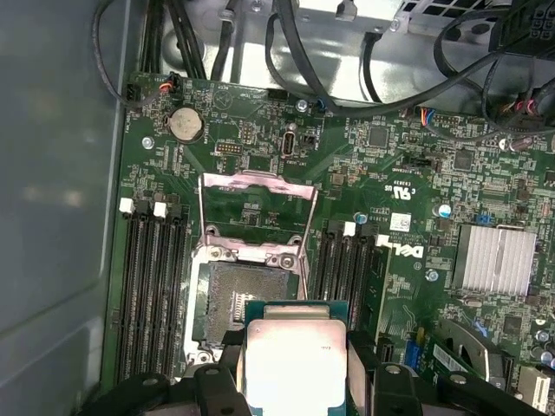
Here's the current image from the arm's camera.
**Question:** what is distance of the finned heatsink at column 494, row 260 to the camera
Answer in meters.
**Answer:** 0.217 m.

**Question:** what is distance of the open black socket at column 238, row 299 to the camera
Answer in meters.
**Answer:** 0.225 m.

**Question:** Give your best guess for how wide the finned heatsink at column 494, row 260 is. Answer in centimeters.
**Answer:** 4.6 cm.

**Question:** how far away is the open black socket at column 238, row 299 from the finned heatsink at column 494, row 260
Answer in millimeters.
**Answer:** 167 mm.

